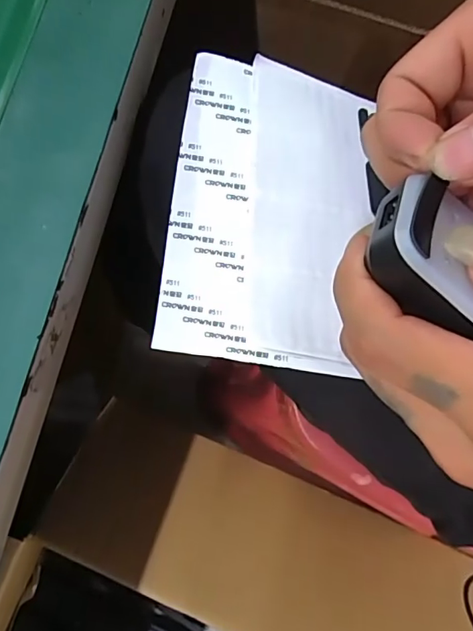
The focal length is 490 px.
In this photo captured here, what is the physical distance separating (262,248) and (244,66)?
10.5 cm

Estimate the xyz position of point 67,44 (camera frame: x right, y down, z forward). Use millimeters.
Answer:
(-88, -141, 228)

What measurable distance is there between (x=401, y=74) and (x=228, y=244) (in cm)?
12.0

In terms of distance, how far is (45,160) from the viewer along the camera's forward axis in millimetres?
214

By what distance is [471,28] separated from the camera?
15.7cm

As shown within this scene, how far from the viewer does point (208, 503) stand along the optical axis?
0.562 meters

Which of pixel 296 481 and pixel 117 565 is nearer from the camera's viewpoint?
pixel 117 565

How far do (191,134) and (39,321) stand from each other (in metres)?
0.128

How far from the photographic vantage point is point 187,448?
0.604m

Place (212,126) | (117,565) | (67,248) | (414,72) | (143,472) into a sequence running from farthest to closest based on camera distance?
(143,472)
(117,565)
(212,126)
(67,248)
(414,72)

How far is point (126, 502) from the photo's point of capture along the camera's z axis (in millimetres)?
546

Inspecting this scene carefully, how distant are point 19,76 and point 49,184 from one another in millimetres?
66

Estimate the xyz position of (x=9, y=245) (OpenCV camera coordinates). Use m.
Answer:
(-0.103, -0.032, 0.206)

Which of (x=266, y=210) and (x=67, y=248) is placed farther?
(x=266, y=210)

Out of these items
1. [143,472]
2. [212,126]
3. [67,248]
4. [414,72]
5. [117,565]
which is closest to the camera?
[414,72]

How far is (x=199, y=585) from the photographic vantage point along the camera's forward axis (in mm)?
510

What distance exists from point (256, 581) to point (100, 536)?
6.31 inches

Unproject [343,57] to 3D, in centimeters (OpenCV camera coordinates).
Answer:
(9.8, -24.2, 44.1)

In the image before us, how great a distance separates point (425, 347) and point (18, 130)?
197mm

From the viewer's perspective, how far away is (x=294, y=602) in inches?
20.20

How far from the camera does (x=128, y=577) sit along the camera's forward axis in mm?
504

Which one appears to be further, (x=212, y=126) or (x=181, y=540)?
(x=181, y=540)

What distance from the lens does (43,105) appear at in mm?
221
